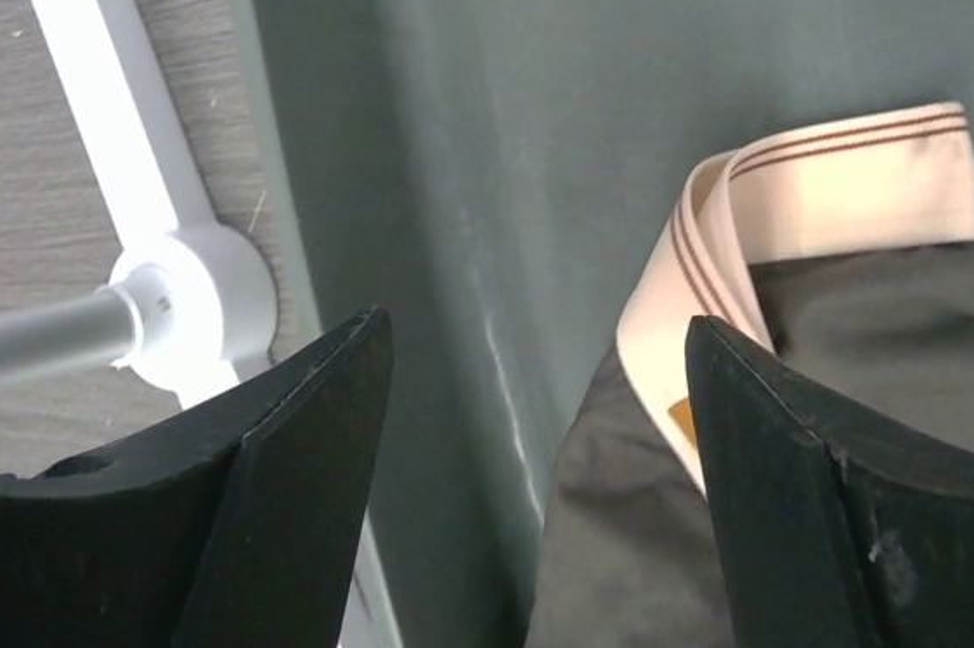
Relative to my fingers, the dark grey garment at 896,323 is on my right.
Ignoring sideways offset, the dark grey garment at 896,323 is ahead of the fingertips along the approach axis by 24 mm.
